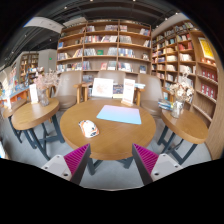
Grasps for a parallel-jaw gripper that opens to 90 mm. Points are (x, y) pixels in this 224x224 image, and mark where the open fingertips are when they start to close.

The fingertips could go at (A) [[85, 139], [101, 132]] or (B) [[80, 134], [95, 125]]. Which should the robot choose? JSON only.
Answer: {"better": "B", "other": "slips"}

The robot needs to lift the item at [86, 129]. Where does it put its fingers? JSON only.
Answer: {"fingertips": [[79, 132], [97, 127]]}

